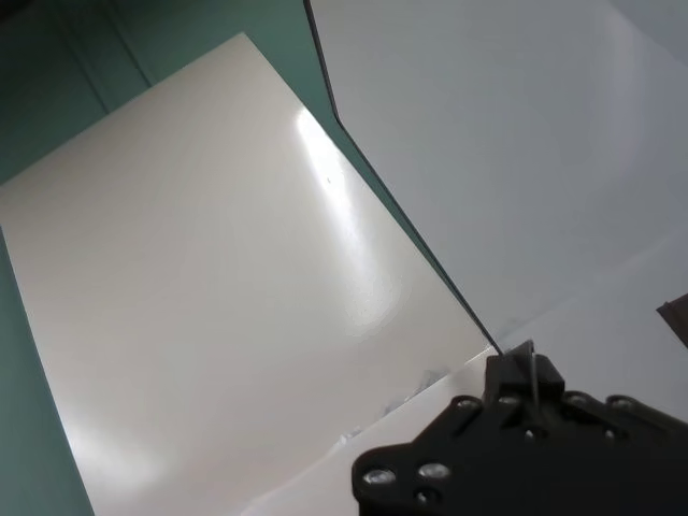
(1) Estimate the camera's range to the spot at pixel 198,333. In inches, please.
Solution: About 52.4 inches.
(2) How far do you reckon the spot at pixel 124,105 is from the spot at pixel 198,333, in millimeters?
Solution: Somewhere around 731 millimeters.
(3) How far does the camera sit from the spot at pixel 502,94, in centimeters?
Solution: Its depth is about 81.1 centimeters.
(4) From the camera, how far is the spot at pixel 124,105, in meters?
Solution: Looks like 1.713 meters.
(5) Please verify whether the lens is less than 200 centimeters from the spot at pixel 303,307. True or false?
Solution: True.
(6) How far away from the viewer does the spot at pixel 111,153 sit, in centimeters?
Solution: Close to 164.4 centimeters.
